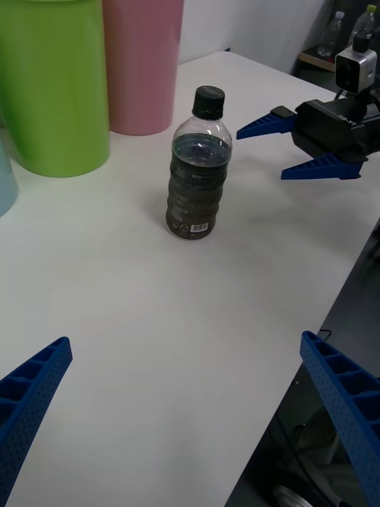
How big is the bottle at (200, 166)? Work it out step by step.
Real span ~ 17.9 cm
Edges: (194, 238), (207, 85)
Span in the image = sqrt((207 - 194)**2 + (238 - 85)**2) = 154 px
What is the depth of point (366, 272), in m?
1.43
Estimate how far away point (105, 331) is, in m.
0.32
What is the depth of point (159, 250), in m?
0.40
